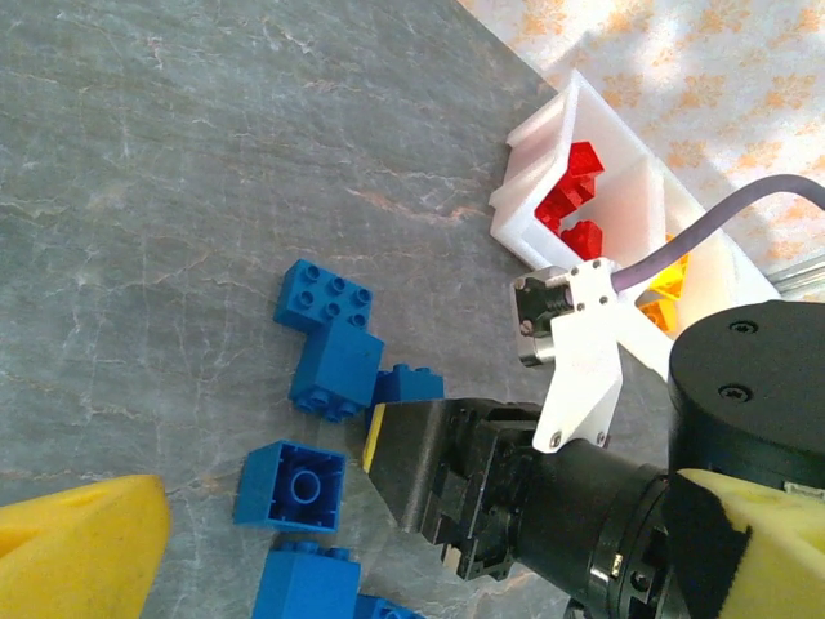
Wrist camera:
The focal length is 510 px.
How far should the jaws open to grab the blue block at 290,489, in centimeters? 3.3
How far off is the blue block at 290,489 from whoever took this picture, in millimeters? 206
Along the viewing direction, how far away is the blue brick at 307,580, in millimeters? 206
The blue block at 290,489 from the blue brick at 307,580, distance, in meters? 0.038
